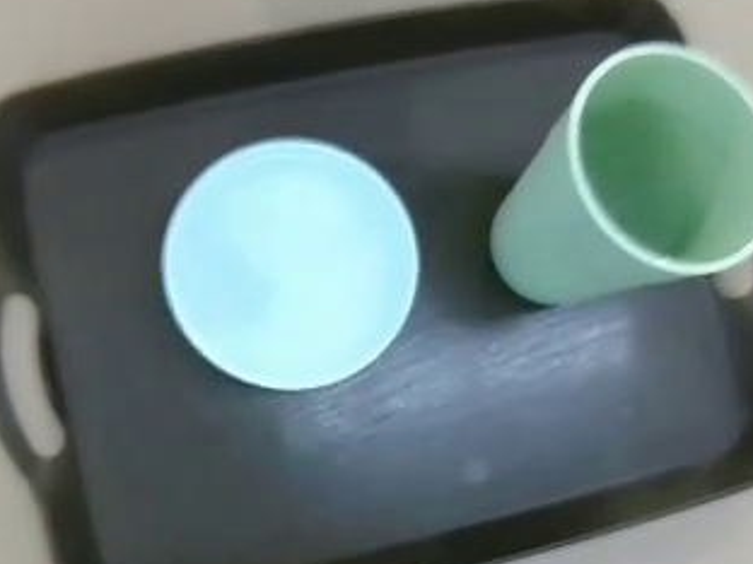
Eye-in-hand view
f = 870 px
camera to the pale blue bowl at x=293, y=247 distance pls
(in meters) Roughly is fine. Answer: 0.41m
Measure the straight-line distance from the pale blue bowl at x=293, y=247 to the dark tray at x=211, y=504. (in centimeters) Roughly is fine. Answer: 13cm
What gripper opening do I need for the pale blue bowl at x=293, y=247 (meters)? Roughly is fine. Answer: 0.12m
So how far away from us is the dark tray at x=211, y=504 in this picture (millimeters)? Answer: 434mm
